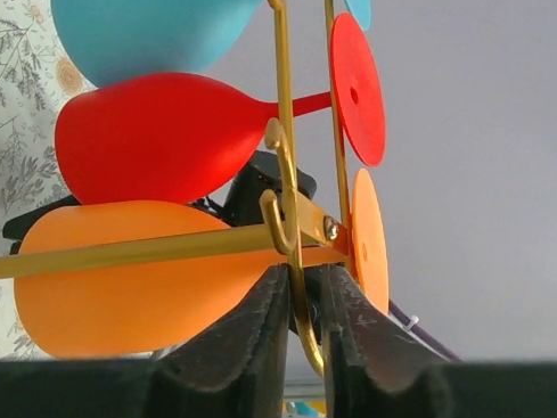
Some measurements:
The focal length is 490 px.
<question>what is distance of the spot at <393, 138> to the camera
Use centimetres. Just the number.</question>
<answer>66.7</answer>
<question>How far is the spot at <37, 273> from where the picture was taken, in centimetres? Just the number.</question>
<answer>22.5</answer>
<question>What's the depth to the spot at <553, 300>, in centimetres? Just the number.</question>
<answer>73.8</answer>
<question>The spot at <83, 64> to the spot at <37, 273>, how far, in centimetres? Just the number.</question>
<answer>13.3</answer>
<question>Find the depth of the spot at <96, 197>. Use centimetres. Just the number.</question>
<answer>27.4</answer>
